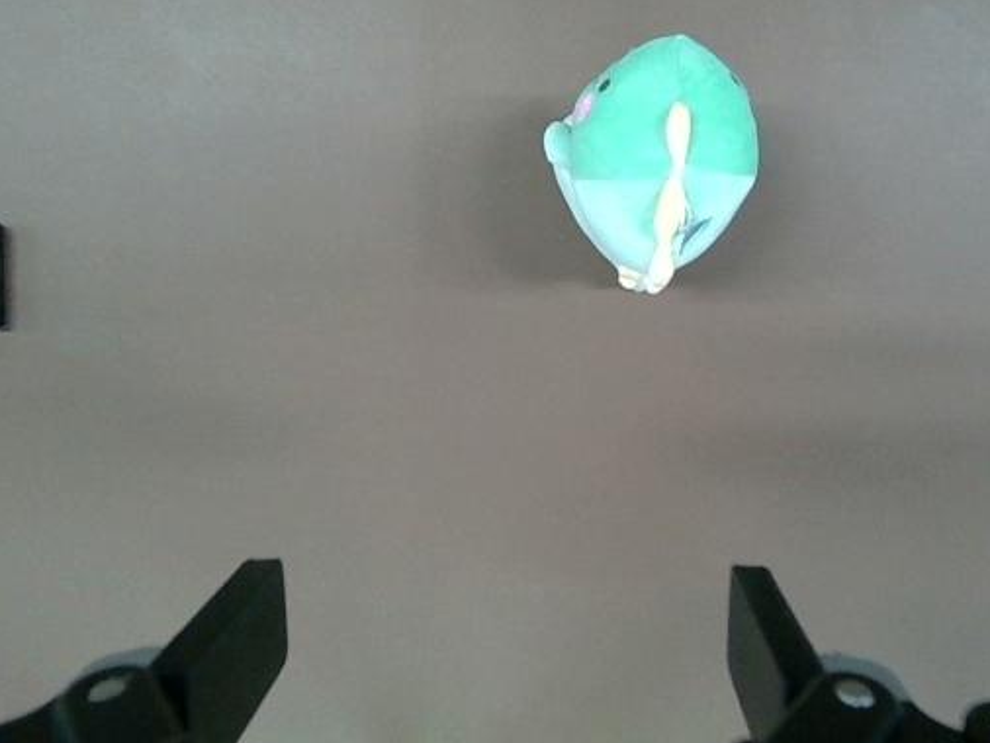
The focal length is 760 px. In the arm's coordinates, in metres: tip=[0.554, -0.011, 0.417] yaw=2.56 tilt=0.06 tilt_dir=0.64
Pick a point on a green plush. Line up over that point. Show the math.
Green plush: at (652, 153)
Spot straight below the gripper: (555, 293)
Error right in the image ~ 0.054 m
Error up in the image ~ 0.098 m
Image right, in the arm's axes = (cos(yaw), sin(yaw)) = (cos(2.56), sin(2.56)) = (-0.836, 0.549)
Image up, in the arm's axes = (-sin(yaw), cos(yaw)) = (-0.549, -0.836)
Move = error right * image right + error up * image up = 0.054 * (-0.836, 0.549) + 0.098 * (-0.549, -0.836) = (-0.099, -0.052) m
Target = tip + move = (0.554, -0.011) + (-0.099, -0.052) = (0.455, -0.063) m
Length of the move = sqrt((-0.099)**2 + (-0.052)**2) = 0.112 m
Lined up already (within 0.02 m)? 0.112 >= 0.02, so no
